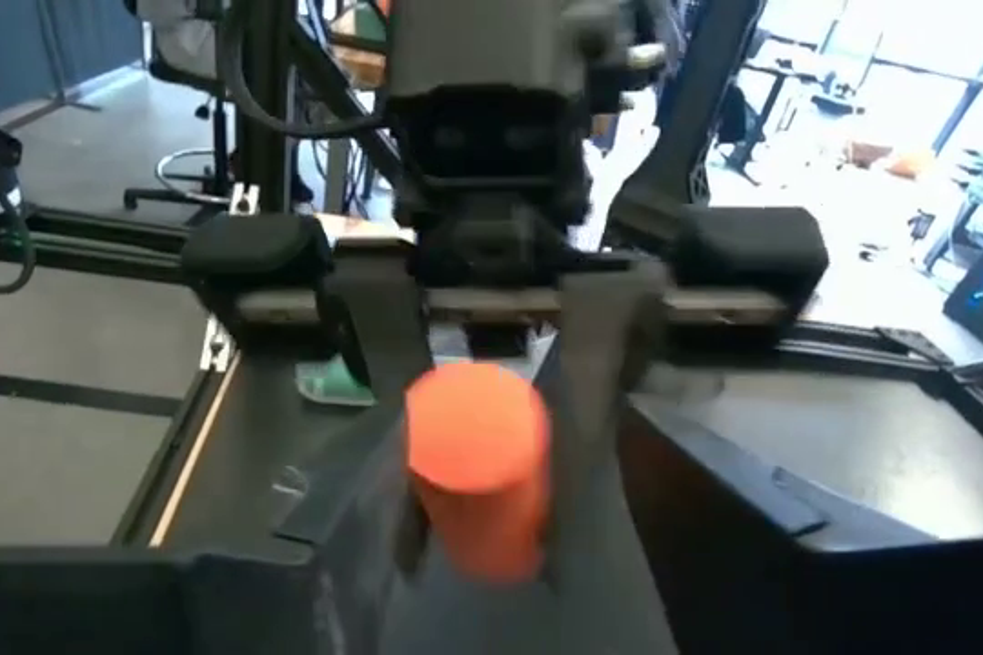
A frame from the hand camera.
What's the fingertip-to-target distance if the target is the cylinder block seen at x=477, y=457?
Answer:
1.1 cm
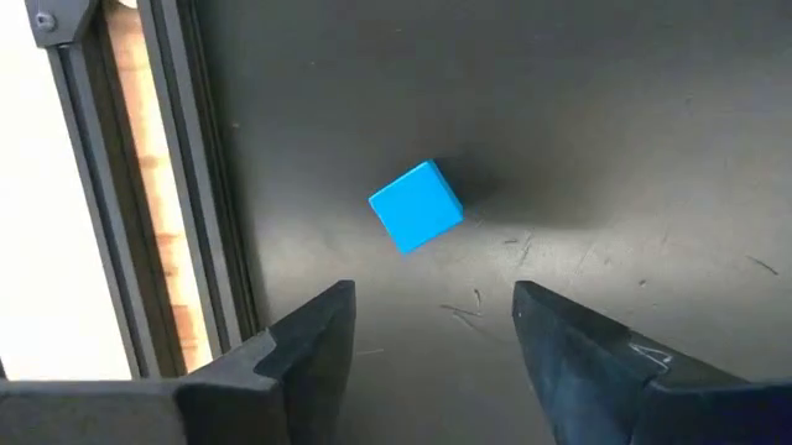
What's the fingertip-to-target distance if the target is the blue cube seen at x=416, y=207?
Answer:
6.5 cm
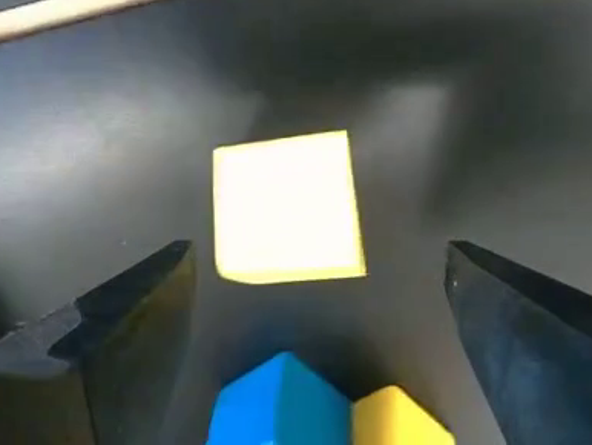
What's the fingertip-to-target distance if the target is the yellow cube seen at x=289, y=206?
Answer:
1.8 cm
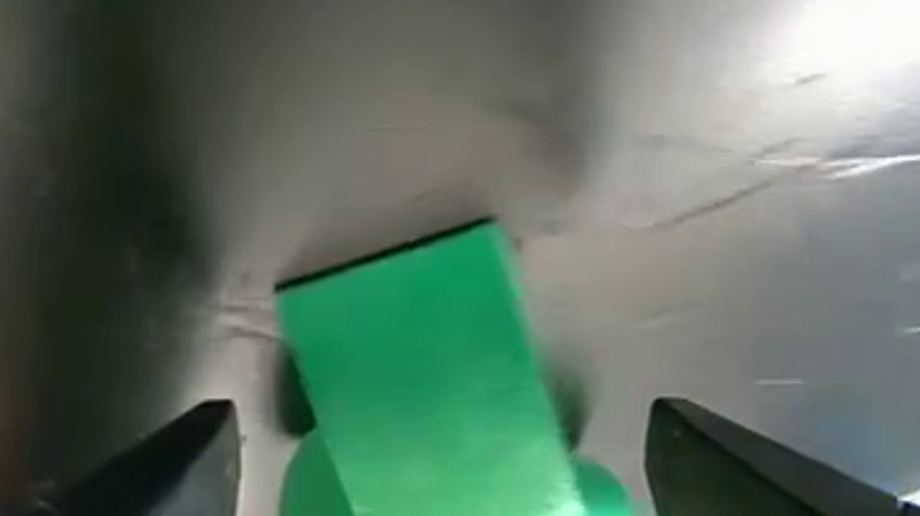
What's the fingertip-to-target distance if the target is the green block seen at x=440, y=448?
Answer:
0.4 cm
